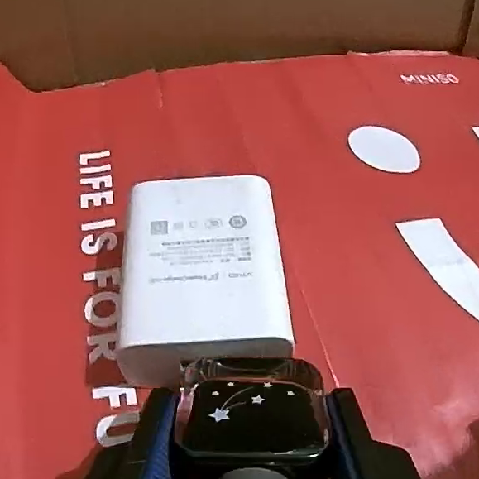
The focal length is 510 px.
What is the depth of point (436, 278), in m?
0.16
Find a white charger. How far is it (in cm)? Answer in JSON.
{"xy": [201, 276], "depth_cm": 13.1}
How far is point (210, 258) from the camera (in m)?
0.14
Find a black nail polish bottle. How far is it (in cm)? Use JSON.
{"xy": [251, 432], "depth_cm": 10.3}
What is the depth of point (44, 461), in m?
0.12
